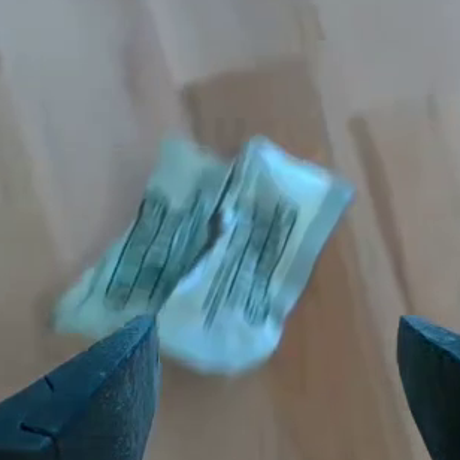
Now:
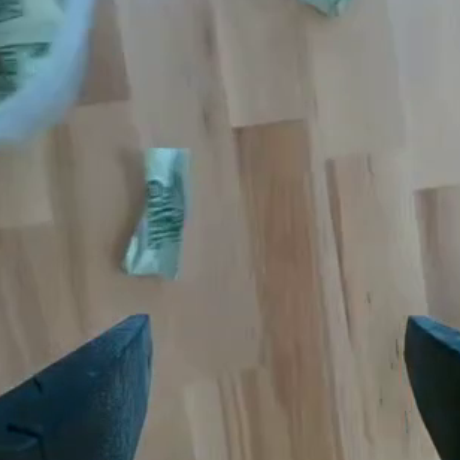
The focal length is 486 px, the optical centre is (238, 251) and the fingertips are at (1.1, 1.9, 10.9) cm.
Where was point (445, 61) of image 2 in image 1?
out of view
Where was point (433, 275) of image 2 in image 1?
out of view
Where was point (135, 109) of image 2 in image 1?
[9, 83]
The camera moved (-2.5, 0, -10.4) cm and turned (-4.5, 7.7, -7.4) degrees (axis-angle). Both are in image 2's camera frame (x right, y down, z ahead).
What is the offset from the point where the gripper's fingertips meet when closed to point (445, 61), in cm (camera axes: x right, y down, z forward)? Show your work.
Match in image 1: out of view, so can't triangulate
Estimated depth ≈ 25.1 cm
Right of the camera = (x - centre x) × depth / focal length = (445 - 238) × 25.1 / 486 = 10.7 cm
Down from the camera = (y - centre y) × depth / focal length = (61 - 251) × 25.1 / 486 = -9.8 cm
Offset = (right, down, depth) - fingertips = (10.7, -9.8, 25.1) - (1.1, 1.9, 10.9) = (9.6, -11.7, 14.2) cm
Would closing now pinch that exact spot? no
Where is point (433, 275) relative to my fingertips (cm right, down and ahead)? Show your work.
Match in image 1: out of view, so can't triangulate
Estimated depth ≈ 25.7 cm
Right of the camera = (x - centre x) × depth / focal length = (433 - 238) × 25.7 / 486 = 10.3 cm
Down from the camera = (y - centre y) × depth / focal length = (275 - 251) × 25.7 / 486 = 1.3 cm
Offset = (right, down, depth) - fingertips = (10.3, 1.3, 25.7) - (1.1, 1.9, 10.9) = (9.2, -0.6, 14.8) cm
Would closing now pinch that exact spot? no
